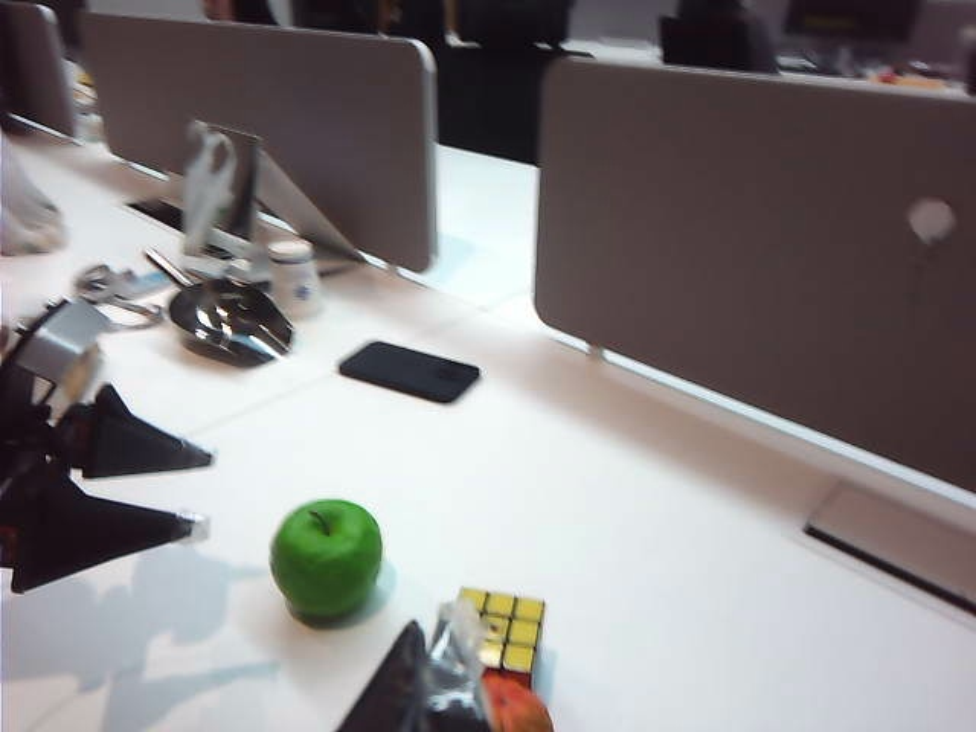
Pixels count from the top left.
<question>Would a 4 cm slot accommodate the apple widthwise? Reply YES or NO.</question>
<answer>NO.</answer>
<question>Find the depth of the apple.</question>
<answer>47.9 cm.</answer>
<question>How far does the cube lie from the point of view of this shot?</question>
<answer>43.8 cm.</answer>
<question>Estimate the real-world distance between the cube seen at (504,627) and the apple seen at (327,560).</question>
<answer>13.2 cm.</answer>
